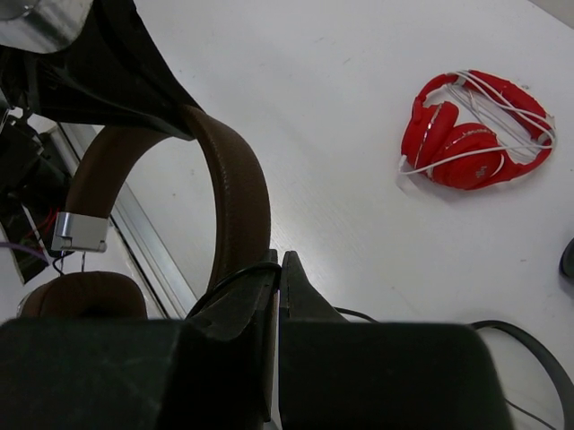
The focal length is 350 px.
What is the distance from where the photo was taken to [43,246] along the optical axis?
45.6cm

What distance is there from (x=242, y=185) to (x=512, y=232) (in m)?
0.395

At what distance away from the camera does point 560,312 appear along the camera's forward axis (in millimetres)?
394

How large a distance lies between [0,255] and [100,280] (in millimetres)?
354

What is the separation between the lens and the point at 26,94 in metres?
0.141

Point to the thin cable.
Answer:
(235, 276)

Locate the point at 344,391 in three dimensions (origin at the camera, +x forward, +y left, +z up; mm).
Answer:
(30, -4, -15)

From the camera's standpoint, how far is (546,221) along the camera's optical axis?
43.5 cm

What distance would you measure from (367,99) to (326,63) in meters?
0.094

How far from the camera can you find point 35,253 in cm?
45.4

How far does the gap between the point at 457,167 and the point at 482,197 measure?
0.080 m

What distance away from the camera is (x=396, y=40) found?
559mm

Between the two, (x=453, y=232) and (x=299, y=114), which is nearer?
(x=453, y=232)

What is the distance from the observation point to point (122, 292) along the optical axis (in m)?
0.229

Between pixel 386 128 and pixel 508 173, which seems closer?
pixel 508 173

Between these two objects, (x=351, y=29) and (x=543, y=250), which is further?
(x=351, y=29)

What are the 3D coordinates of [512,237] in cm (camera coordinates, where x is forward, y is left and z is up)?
(42.9, -26.8, -3.1)

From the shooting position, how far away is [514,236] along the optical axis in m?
0.430
